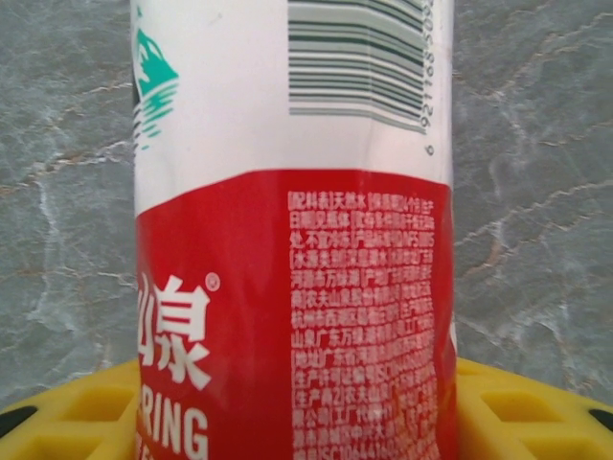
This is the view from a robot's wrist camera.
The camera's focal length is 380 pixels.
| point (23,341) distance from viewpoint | 4 inches |
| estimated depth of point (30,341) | 4 inches |
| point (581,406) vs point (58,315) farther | point (58,315) |
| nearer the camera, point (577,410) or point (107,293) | point (577,410) |
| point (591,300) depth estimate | 5 inches |
